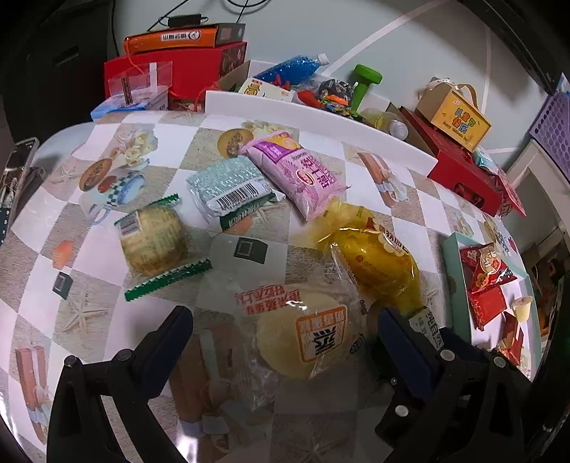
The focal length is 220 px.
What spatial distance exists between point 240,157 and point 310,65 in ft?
1.26

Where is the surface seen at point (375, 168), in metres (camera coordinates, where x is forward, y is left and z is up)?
(0.274, -0.122, 0.087)

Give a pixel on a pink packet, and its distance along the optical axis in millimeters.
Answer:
(299, 175), 190 millimeters

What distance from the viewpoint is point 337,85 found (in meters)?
0.44

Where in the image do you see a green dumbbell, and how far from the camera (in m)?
(364, 80), 0.435 m

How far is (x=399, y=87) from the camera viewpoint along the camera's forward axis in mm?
464

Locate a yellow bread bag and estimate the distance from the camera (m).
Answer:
(375, 264), 0.152 m

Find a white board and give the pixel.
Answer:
(321,121)

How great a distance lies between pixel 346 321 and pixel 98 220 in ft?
0.72

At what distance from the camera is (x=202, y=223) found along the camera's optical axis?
0.582ft

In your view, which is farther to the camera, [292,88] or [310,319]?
[292,88]

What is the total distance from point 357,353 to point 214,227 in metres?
0.15

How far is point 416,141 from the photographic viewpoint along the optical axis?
388 mm

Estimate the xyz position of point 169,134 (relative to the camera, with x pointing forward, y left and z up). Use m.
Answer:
(0.221, 0.137, 0.118)

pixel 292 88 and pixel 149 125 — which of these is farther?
pixel 292 88

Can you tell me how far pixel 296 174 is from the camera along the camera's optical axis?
19.0 cm

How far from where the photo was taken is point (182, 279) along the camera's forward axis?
146mm

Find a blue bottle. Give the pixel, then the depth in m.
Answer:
(288, 69), 0.414 m

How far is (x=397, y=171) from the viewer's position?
291 millimetres

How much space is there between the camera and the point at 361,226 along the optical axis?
14.9 cm

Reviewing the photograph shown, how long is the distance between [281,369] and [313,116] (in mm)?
310

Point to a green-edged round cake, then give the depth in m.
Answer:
(156, 243), 0.135 m

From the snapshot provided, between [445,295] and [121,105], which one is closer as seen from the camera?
[445,295]
